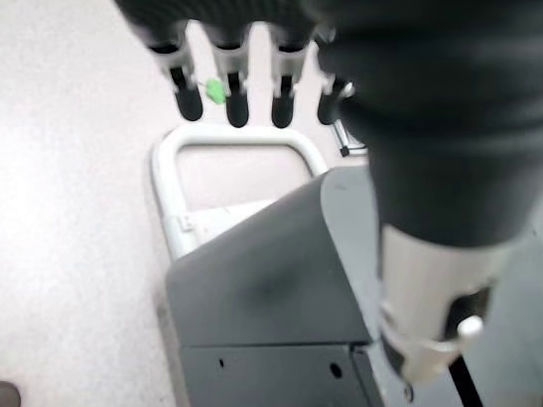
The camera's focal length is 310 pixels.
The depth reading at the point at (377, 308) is 8.5in.
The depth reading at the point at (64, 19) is 25.9in.
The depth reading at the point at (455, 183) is 2.5in.
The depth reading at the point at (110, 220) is 21.1in.
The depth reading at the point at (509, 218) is 2.6in.
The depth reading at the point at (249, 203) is 28.8in.
